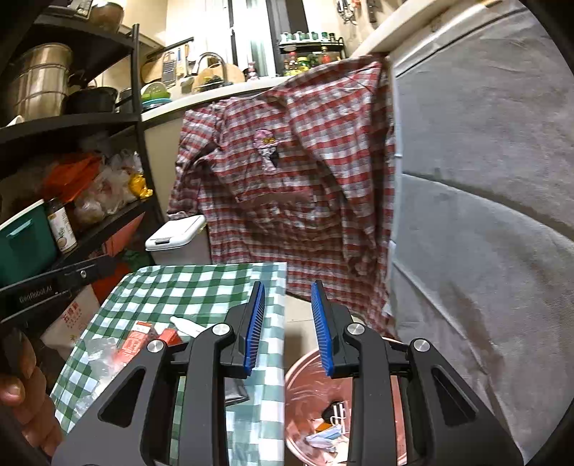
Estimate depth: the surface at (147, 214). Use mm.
824 mm

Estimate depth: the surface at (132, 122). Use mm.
647 mm

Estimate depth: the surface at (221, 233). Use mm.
869 mm

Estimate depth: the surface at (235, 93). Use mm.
673 mm

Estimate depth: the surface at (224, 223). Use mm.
867 mm

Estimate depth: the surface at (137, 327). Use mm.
296 mm

